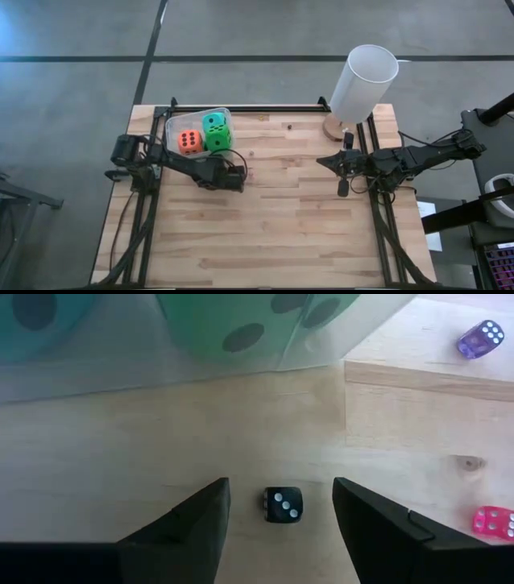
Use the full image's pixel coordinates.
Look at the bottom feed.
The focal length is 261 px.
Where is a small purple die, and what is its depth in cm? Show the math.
Location: (481, 338)
Edges: (472, 328), (488, 352)
Size in pixels = sqrt((488 - 472)^2 + (352 - 328)^2) = 29 px
Actual size ≈ 1.5 cm
Distance from the camera = focal length * actual size / size in pixels = 261 * 1.5 / 29 = 13.5 cm
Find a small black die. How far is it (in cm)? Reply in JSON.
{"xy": [282, 505], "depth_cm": 10.4}
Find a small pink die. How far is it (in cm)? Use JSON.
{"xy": [494, 522], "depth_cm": 11.7}
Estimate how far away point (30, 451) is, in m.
0.101
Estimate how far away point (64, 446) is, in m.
0.103
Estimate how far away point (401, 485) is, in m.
0.121
